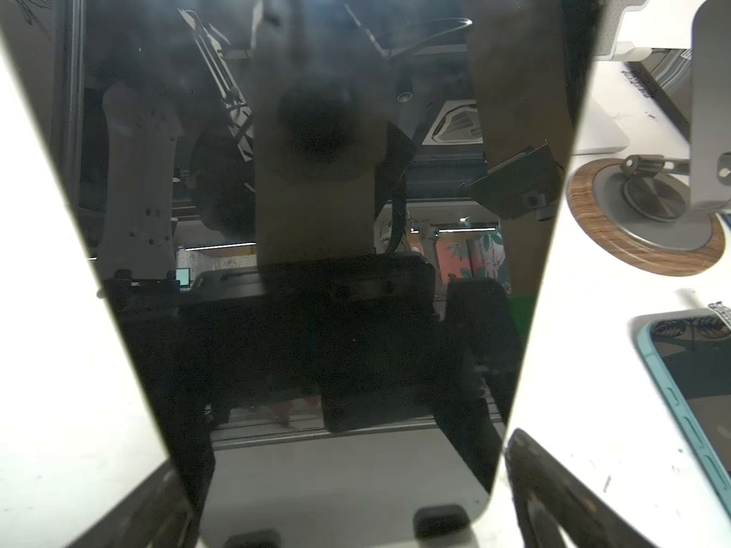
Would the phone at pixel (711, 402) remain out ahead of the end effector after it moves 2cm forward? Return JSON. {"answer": true}
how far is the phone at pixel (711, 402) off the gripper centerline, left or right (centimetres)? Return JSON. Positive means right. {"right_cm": 16.0}
